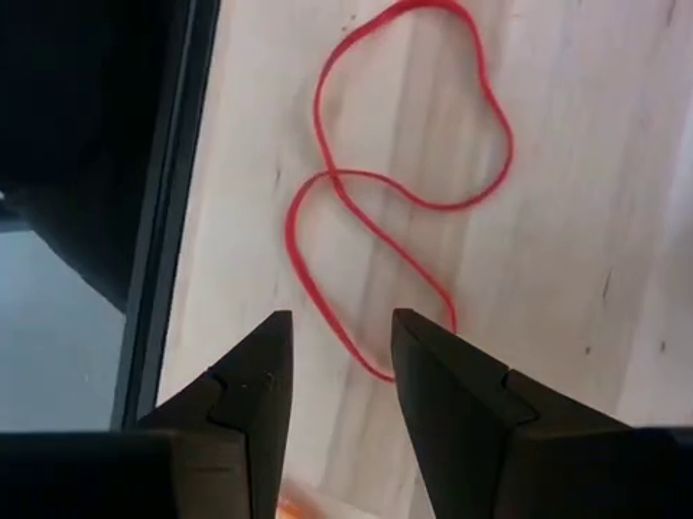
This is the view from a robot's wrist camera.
the spot at (x=656, y=391)-the spot at (x=604, y=423) closer to camera: spot at (x=604, y=423)
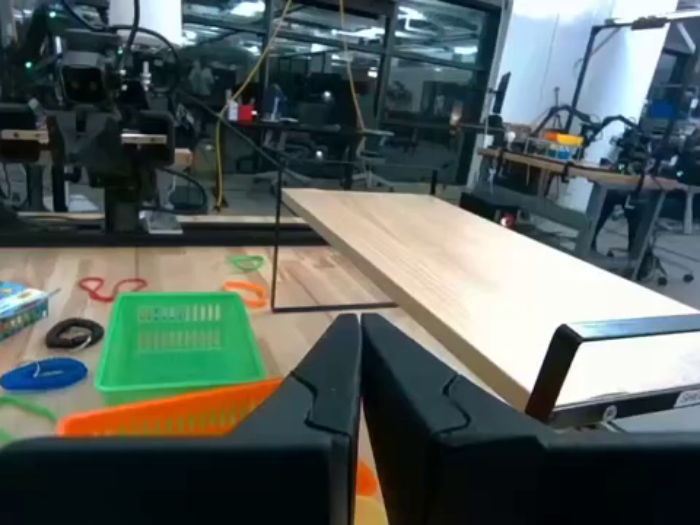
the spot at (x=34, y=486)-the spot at (x=334, y=76) closer to camera: spot at (x=34, y=486)
